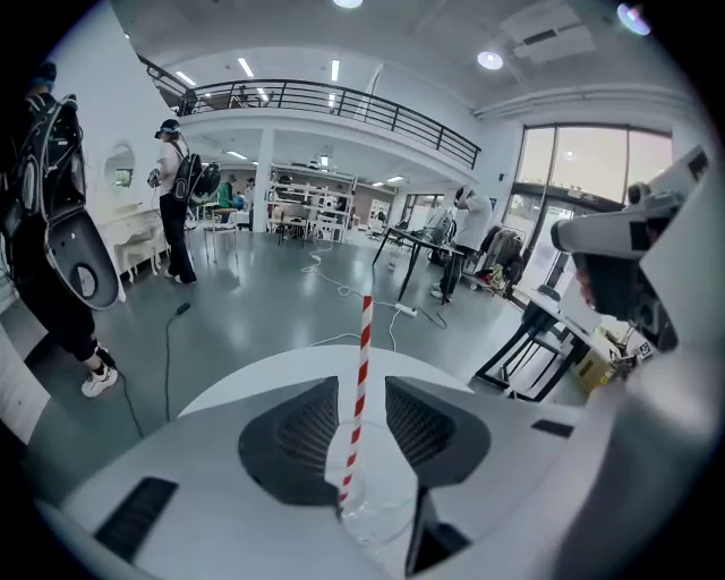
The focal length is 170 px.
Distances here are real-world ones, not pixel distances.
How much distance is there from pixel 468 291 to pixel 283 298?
338.6 centimetres

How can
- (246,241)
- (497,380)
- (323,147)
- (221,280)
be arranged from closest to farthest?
(497,380), (221,280), (246,241), (323,147)

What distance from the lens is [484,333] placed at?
6.034ft

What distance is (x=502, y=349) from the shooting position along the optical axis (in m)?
1.029

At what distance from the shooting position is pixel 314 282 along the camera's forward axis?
2.033 meters

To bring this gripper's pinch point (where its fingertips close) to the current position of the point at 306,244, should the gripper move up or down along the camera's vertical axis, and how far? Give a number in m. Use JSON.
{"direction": "up", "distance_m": 1.116}

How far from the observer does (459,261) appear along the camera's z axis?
6.714 ft

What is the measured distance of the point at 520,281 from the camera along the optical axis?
2.959 m

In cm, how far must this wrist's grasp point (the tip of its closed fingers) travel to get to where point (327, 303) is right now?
162.2

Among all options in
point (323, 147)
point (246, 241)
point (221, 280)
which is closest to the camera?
point (221, 280)

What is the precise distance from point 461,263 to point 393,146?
3.251m

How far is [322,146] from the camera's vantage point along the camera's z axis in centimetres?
371.0

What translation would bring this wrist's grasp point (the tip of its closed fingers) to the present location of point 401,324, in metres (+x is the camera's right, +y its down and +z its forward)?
(0.401, 0.273, 1.569)

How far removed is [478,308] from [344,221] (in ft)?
12.312

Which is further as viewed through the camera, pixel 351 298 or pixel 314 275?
pixel 314 275

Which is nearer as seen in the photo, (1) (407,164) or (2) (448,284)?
(2) (448,284)

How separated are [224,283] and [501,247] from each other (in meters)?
4.799

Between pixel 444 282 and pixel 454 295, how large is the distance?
2.102ft

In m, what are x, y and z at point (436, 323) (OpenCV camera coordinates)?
(0.864, 0.357, 1.841)

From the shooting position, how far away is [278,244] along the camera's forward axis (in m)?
3.177

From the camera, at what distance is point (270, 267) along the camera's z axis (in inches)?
84.28

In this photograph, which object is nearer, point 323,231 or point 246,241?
point 246,241

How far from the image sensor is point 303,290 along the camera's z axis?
180.7 centimetres

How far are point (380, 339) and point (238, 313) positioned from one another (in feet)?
3.970

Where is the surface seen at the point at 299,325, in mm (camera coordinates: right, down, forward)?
(-490, 268, 1309)

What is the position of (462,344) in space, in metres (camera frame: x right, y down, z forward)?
(1.044, 0.542, 1.563)

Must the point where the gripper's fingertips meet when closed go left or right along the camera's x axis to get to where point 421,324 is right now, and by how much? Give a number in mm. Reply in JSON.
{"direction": "right", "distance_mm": 645}
